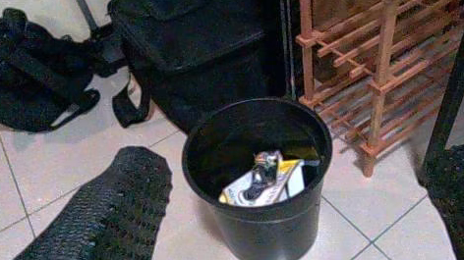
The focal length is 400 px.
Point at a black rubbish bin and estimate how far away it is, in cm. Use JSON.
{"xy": [268, 235], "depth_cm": 68.0}
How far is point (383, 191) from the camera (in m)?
0.89
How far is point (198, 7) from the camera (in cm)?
104.6
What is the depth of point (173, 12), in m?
1.05
